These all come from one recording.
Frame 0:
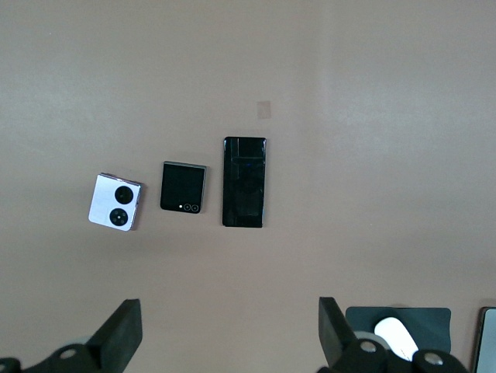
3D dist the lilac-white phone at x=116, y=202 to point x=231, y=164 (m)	0.21
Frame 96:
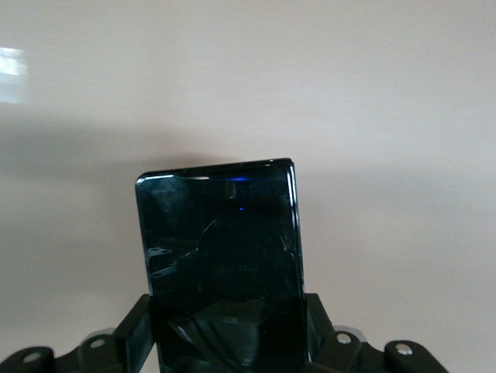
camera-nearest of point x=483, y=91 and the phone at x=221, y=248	phone at x=221, y=248
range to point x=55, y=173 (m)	0.19
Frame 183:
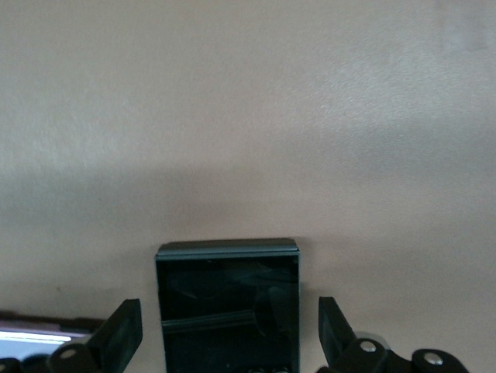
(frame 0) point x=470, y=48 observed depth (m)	0.51
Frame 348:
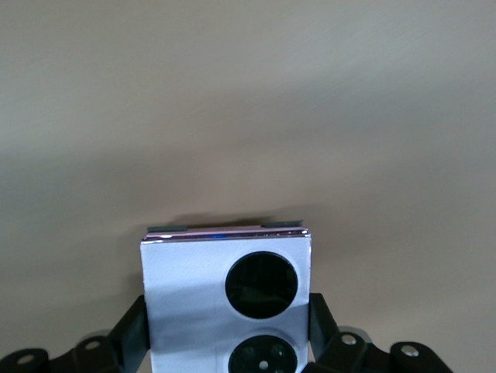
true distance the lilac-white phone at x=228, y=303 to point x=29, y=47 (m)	0.13
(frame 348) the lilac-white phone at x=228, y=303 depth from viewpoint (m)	0.13
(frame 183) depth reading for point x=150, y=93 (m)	0.15
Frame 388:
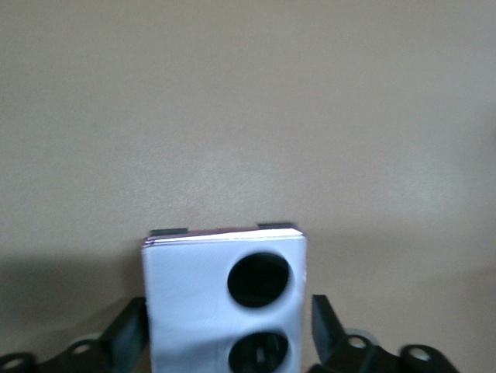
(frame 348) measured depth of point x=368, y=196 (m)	0.17
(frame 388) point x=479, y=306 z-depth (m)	0.24
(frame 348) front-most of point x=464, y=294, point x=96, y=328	point x=96, y=328
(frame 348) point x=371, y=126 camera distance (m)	0.16
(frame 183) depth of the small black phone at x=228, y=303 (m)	0.15
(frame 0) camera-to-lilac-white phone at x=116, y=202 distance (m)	0.52
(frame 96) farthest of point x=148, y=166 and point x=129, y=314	point x=148, y=166
